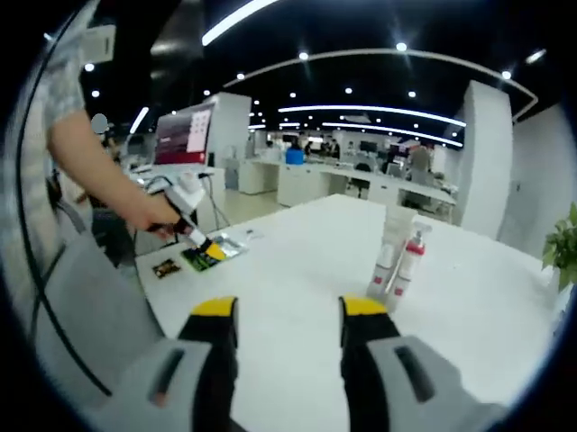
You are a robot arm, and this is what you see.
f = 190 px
the point at (360, 226) camera distance: 694 millimetres
the point at (266, 298) z-depth: 324 millimetres
camera-to-point at (264, 222) distance: 678 millimetres
camera range to the point at (363, 235): 616 millimetres
camera range to the point at (314, 319): 279 millimetres
the point at (239, 255) distance from lens: 458 millimetres
depth at the point at (307, 76): 3390 millimetres
